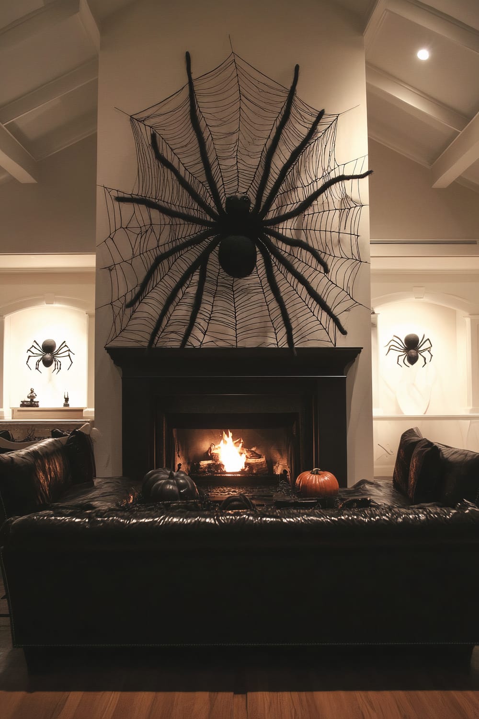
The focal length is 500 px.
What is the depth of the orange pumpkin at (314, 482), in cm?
326.0
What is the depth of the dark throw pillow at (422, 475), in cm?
278.3
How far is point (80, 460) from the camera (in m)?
3.47
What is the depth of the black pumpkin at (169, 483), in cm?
290.6
